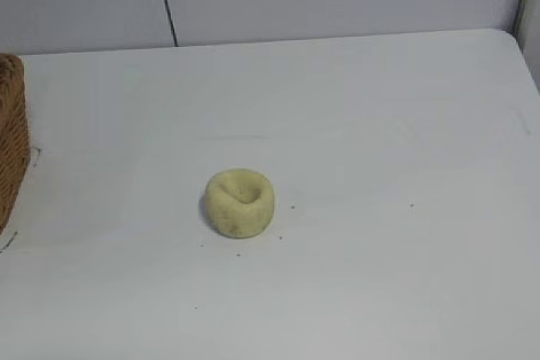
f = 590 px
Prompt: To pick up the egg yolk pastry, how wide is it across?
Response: Measured across, the egg yolk pastry comes to 6.0 cm.

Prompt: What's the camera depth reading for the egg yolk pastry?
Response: The egg yolk pastry appears at a camera distance of 45.8 cm.

